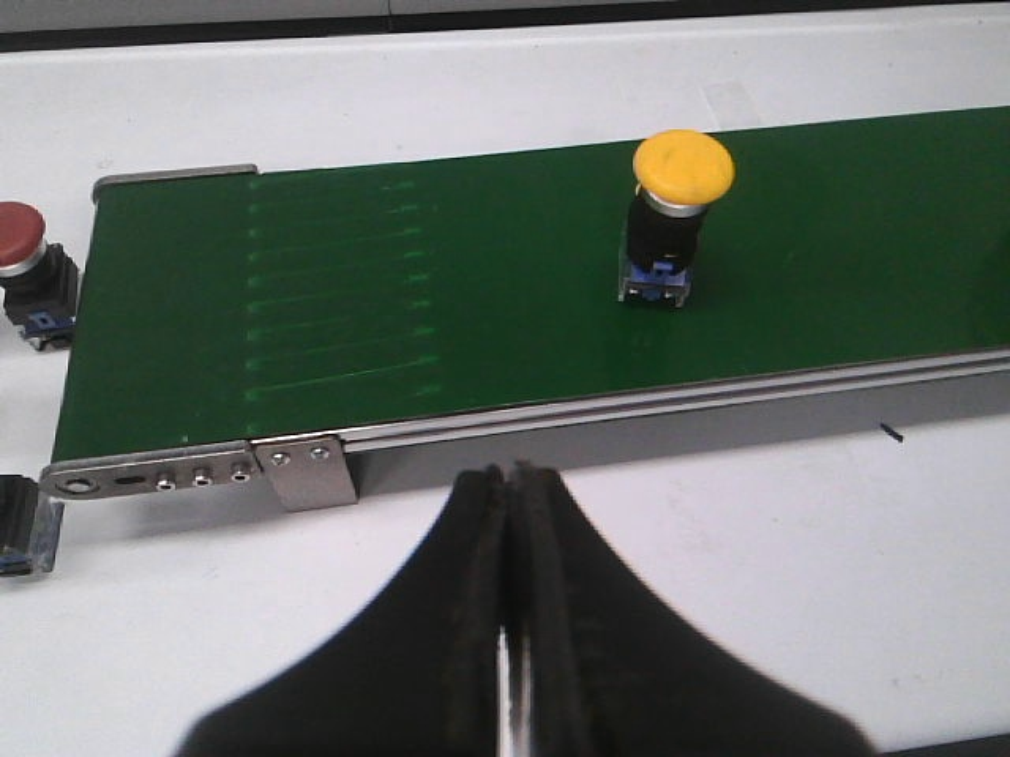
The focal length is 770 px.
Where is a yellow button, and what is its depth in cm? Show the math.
Location: (682, 164)
Endpoints: (633, 167), (733, 167)
Span in the image = 733 - 633 = 100 px
Actual span ≈ 3.8 cm
Distance from the camera = focal length * actual span / span in the image = 770 * 3.8 / 100 = 29.3 cm
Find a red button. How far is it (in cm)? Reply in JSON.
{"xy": [22, 227], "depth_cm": 35.8}
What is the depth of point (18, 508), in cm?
32.7
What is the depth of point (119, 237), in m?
0.36
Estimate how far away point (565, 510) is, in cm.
10.3
